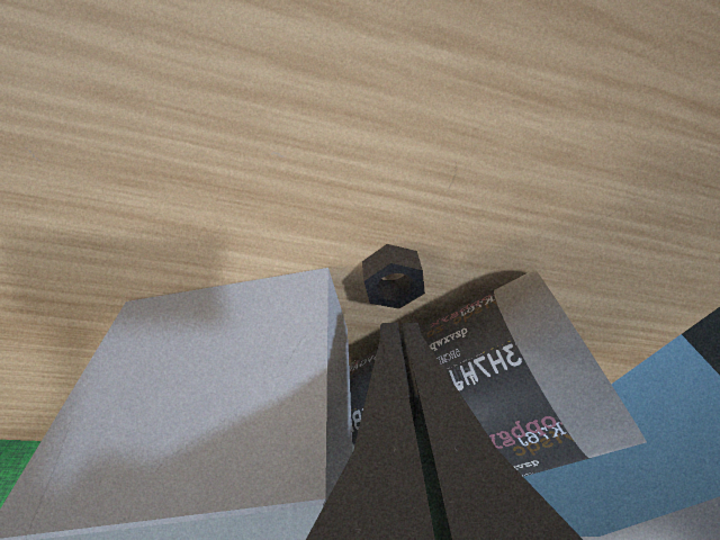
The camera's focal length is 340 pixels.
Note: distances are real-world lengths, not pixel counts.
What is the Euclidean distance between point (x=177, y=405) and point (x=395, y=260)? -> 7.3 cm
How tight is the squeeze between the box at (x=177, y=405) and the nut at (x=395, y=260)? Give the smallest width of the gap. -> 1.2 cm
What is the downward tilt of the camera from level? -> 48°
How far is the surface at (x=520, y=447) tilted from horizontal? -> 25°
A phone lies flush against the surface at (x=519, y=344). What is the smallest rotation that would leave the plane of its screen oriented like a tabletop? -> 75°
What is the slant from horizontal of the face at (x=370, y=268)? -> 89°
